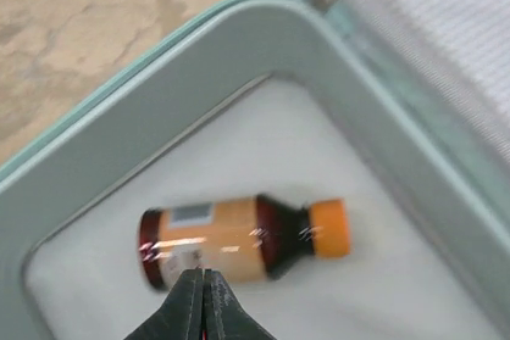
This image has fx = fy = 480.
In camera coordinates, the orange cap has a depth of 21 centimeters.
